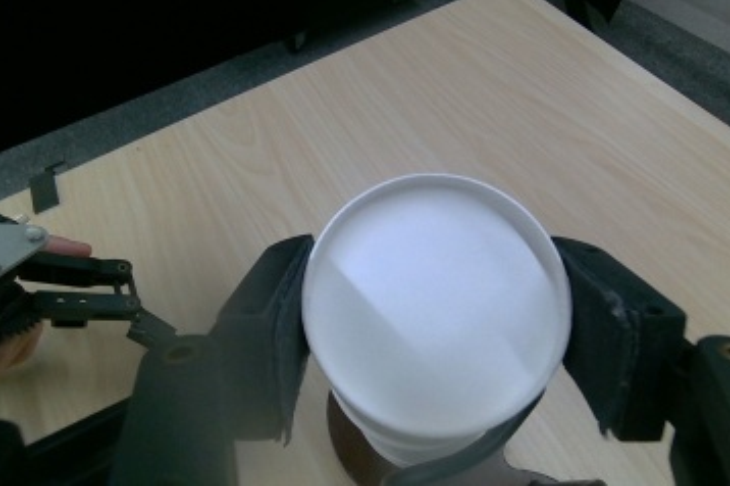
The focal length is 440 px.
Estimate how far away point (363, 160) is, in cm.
37.8
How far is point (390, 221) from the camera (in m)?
0.091
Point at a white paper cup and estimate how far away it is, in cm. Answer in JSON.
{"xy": [437, 301], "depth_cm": 8.5}
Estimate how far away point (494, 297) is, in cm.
8.6
